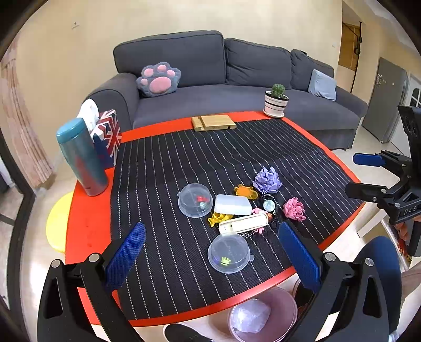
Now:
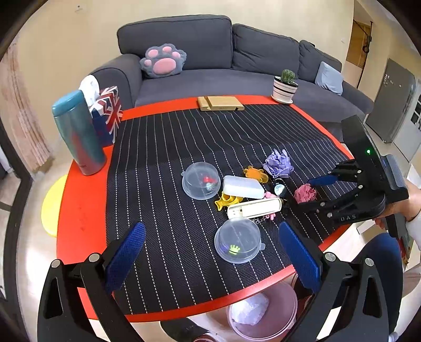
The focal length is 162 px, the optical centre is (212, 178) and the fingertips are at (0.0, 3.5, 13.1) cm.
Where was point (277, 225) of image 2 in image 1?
[266, 237]
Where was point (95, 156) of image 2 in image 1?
[98, 177]
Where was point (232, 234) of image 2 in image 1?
[223, 247]
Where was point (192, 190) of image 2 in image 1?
[187, 209]
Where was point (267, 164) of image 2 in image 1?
[256, 181]
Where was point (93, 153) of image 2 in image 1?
[96, 175]
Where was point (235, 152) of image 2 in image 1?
[226, 172]
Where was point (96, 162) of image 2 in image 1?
[100, 184]
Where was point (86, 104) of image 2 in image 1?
[87, 129]
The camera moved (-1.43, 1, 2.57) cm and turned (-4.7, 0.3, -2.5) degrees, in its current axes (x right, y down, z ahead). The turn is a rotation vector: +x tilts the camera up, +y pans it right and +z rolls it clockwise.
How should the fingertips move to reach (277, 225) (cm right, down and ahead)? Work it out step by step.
Match in image 1: (266, 237)
Lens distortion: small
With the camera's turn undone = (266, 237) rotated by (4.7, -0.3, 2.5) degrees = (261, 224)
Shift in x = 261 − 277 = -16 px
Pixels from centre = 261 − 212 = 49 px
Depth = (focal length × move right − pixels from centre × move ahead) / shift = (162 × (-1.43) − 49 × 2.57) / (-16) = (-231.66 − 125.93) / (-16) = -357.59 / (-16) = 22.3 cm
Right of the camera ≈ 9.9 cm
Down from the camera ≈ 7.1 cm
Offset = (right, down, depth) − fingertips = (9.9, 7.1, 22.3) − (0.0, 3.5, 13.1) = (9.9, 3.6, 9.2) cm
Between the fingers? no
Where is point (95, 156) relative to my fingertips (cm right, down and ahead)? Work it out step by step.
Match in image 1: (98, 177)
Lens distortion: too large to triangulate
Estimated depth ≈ 24.5 cm
Right of the camera ≈ -22.0 cm
Down from the camera ≈ -4.2 cm
Offset = (right, down, depth) − fingertips = (-22.0, -4.2, 24.5) − (0.0, 3.5, 13.1) = (-22.0, -7.7, 11.4) cm
Between the fingers? no
